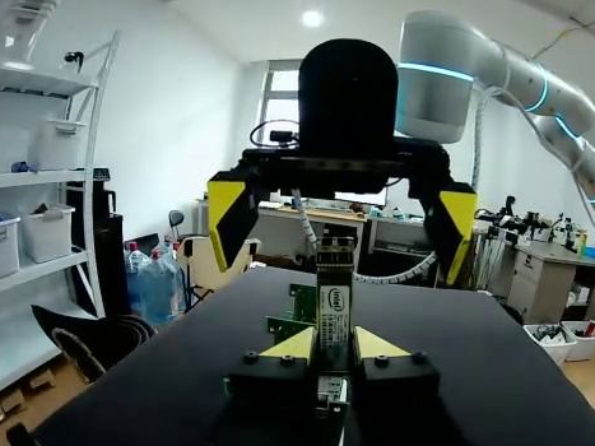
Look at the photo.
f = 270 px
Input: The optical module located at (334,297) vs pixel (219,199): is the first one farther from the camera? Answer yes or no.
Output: No
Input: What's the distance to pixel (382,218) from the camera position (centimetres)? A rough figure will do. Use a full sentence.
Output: Judging by eye, pixel (382,218) is 252 centimetres from the camera.
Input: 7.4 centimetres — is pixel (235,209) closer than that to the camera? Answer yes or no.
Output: No
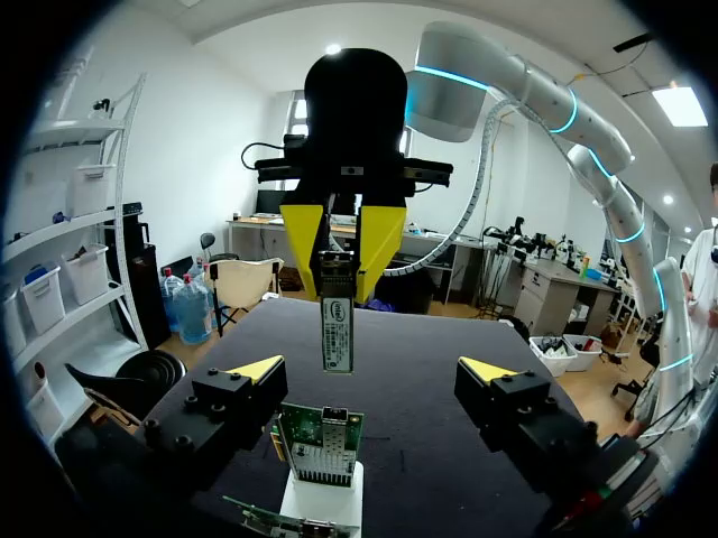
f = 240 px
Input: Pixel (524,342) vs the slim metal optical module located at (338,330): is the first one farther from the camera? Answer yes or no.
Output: Yes
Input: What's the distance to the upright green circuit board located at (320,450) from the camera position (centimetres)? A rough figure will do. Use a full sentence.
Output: Judging by eye, the upright green circuit board located at (320,450) is 14 centimetres from the camera.
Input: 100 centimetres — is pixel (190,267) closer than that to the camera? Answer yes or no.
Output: No
